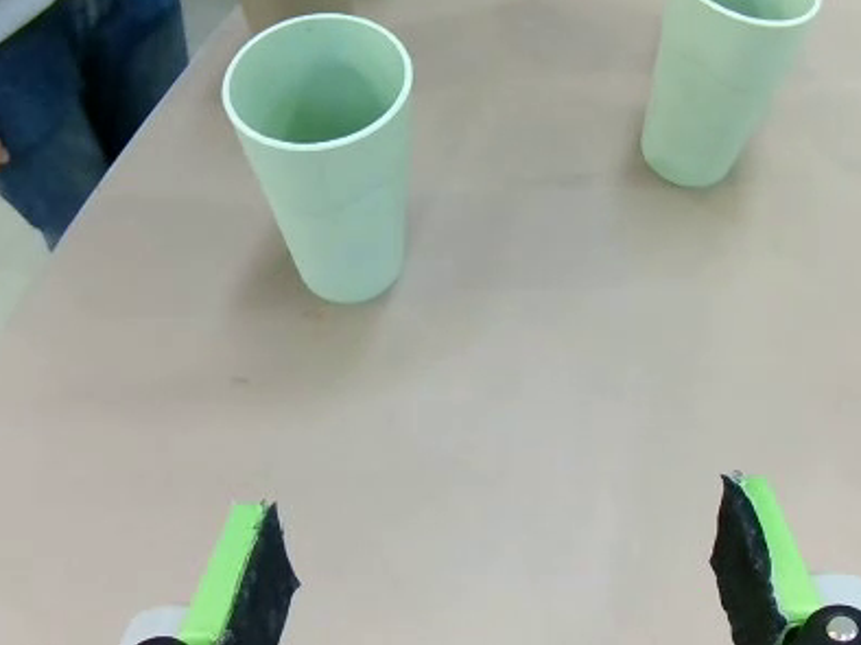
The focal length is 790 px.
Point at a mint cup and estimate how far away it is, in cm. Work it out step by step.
Pixel: (317, 86)
Endpoints: (247, 155), (407, 160)
Span in the image = sqrt((407 - 247)^2 + (160 - 155)^2) = 160 px
True span: about 7.7 cm
Distance = focal length * true span / span in the image = 790 * 7.7 / 160 = 38.0 cm
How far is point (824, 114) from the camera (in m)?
0.56
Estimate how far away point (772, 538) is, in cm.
11.0
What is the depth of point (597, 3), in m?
0.62
